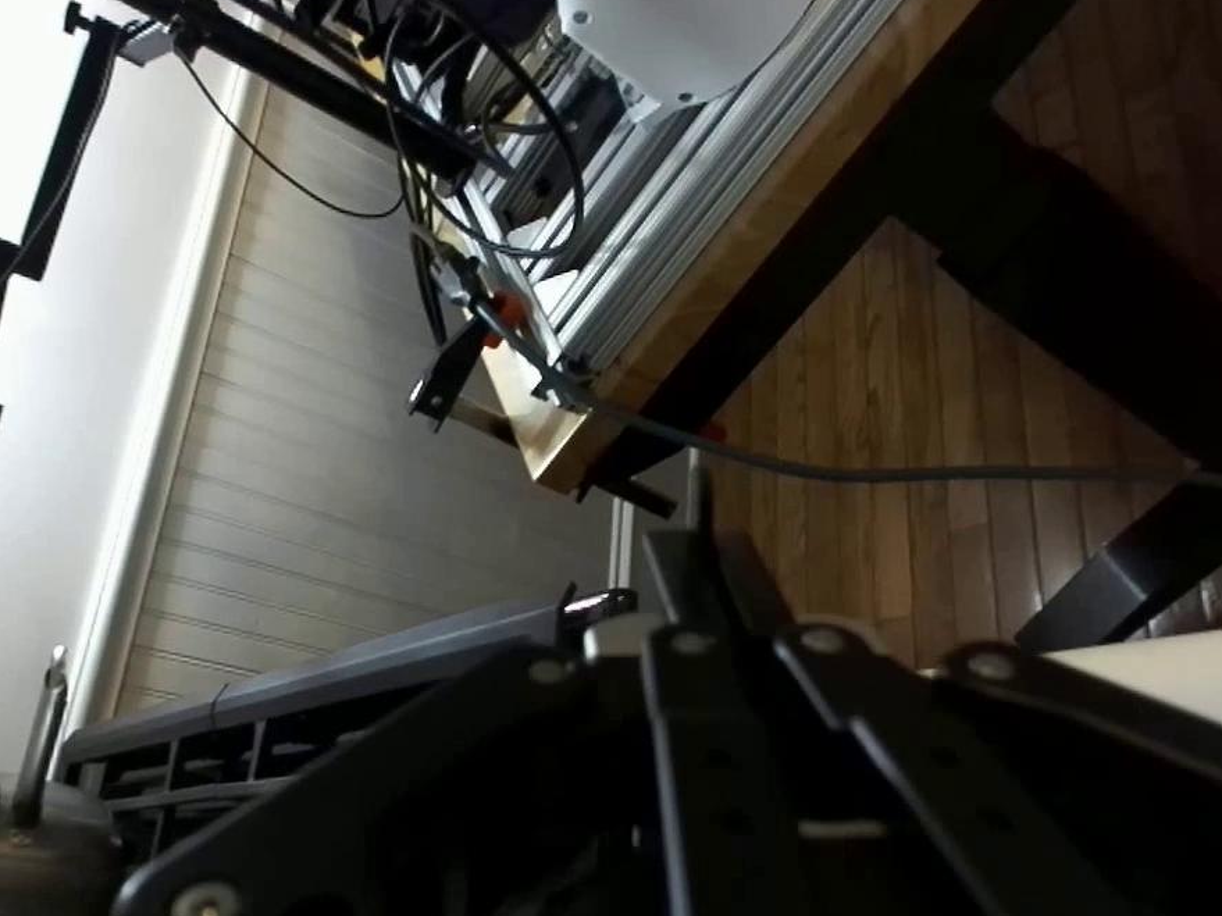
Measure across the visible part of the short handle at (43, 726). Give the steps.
Real span ≈ 12.2 cm
Edge pixels: (21, 828), (62, 647)
Span in the image = √((62 - 21)² + (828 - 647)²) = 186 px
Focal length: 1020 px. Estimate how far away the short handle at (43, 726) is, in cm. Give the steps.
Depth = focal length × real span / span in the image = 1020 × 12.2 / 186 = 66.9 cm
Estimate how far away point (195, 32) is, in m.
0.718
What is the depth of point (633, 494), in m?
0.738
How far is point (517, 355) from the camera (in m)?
0.633
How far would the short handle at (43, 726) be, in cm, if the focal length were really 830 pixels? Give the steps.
Depth = focal length × real span / span in the image = 830 × 12.2 / 186 = 54.4 cm
